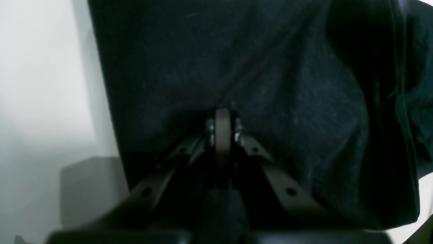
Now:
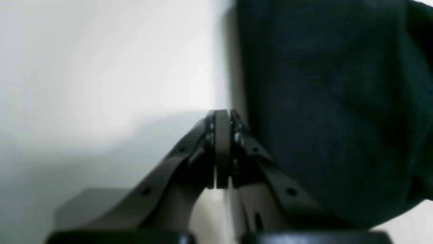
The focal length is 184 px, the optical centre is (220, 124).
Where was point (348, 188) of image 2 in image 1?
[216, 226]
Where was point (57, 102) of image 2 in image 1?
out of view
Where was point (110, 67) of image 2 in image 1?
out of view
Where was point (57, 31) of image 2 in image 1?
out of view
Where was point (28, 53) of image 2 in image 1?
out of view
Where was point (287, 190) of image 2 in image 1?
on the gripper
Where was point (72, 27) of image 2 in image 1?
out of view
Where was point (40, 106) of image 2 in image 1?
out of view
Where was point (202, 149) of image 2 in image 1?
on the gripper
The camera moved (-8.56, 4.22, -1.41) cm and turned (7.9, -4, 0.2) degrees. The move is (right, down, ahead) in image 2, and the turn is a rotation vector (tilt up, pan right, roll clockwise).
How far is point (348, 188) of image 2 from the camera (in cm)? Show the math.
In image 1: (216, 226)
Lens distortion: small
Corrected for the turn = (216, 226) rotated by (-7.9, 4, -0.2) degrees = (230, 262)
Parallax in x = 230 - 348 = -118 px
Pixels from centre = 230 - 220 = 10 px
Depth = (focal length * move right - pixels from centre * move ahead) / parallax = (184 * (-8.56) - 10 * (-1.41)) / (-118) = (-1575.04 - (-14.1)) / (-118) = -1560.94 / (-118) = 13.2 cm
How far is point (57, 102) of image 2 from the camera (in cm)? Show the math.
In image 1: out of view, so can't triangulate
Depth ≈ 11.2 cm
